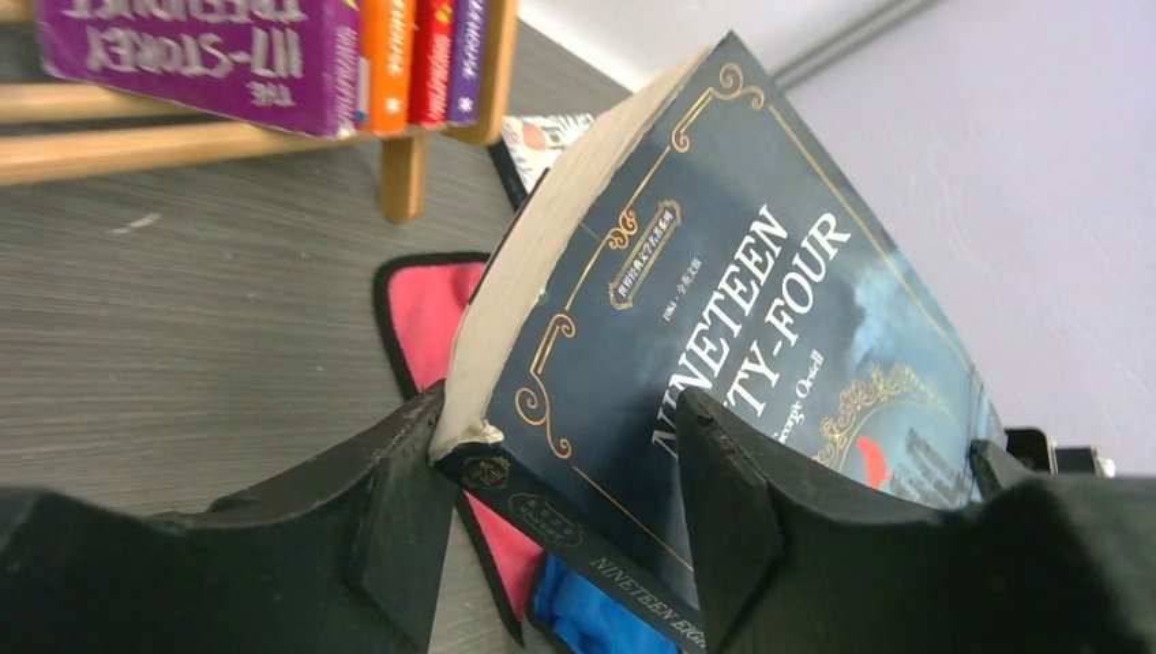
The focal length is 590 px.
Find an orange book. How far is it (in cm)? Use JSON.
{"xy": [387, 123], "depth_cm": 27.6}
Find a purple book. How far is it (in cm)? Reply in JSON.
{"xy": [251, 60], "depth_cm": 24.2}
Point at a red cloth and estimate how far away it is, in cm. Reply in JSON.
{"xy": [427, 289], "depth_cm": 40.7}
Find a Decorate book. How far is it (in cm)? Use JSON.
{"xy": [700, 269], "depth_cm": 14.7}
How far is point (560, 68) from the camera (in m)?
0.65
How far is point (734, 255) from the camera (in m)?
0.15
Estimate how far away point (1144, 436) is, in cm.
53.8
